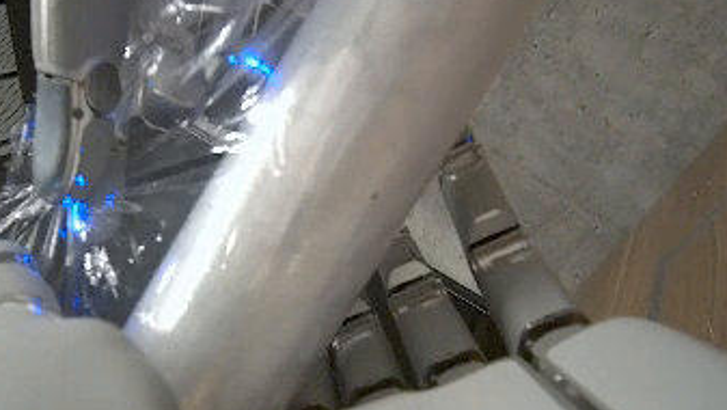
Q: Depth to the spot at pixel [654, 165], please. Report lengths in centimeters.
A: 79.2
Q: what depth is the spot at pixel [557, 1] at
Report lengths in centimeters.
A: 78.1
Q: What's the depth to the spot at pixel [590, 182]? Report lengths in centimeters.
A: 84.4
